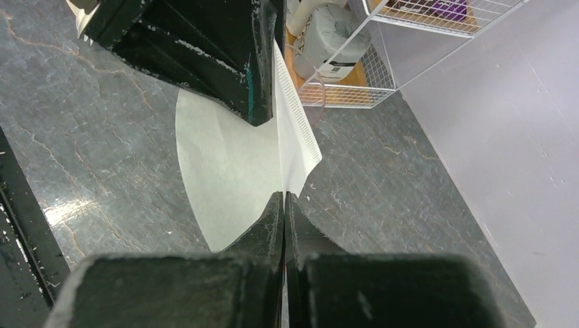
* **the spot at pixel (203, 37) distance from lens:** 11.7 centimetres
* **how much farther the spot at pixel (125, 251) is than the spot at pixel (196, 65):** 27.4 centimetres
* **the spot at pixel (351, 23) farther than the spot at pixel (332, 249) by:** 43.4 centimetres
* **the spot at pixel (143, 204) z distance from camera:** 42.6 centimetres
